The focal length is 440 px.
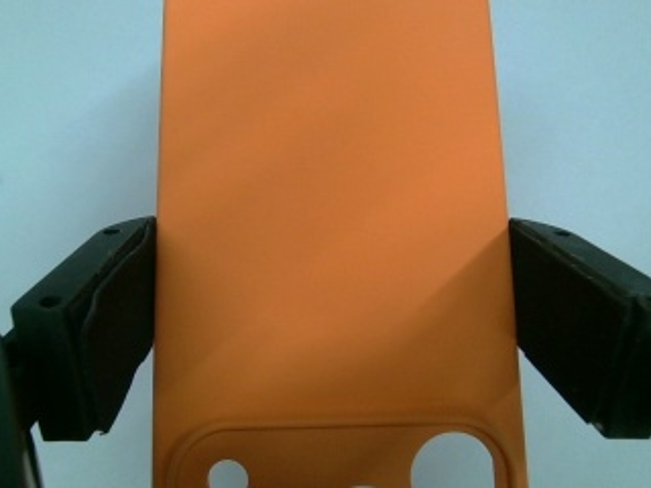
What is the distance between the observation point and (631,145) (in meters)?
0.186

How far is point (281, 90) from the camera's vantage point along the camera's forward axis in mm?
91

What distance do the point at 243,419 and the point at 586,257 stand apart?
6.8 centimetres

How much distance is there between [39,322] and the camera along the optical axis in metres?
0.060

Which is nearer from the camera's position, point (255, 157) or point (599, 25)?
point (255, 157)

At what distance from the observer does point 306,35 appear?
0.303 feet

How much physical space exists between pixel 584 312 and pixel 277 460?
59 mm

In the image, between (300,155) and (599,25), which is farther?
(599,25)

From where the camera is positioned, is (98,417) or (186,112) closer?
(98,417)

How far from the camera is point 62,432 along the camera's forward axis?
0.066 meters

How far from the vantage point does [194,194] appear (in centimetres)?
8.7

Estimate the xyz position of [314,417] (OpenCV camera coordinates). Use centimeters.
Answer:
(-0.2, 3.3, 8.2)

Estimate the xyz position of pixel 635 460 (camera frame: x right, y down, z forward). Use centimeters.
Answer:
(11.5, 8.1, 17.0)

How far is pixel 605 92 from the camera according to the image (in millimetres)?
188

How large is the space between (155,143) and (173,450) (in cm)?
12.4

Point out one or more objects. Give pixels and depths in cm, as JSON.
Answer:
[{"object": "orange phone case", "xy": [330, 234], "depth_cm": 8.8}]

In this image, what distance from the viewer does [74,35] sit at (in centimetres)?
17.1

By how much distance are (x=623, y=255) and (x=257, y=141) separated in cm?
16.2
